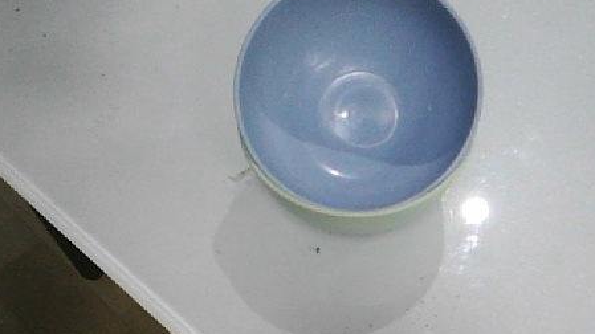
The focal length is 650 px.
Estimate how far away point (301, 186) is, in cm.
37.6
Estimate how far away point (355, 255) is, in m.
0.390
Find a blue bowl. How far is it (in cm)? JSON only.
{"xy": [357, 77], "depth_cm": 40.5}
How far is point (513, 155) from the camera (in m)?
0.421
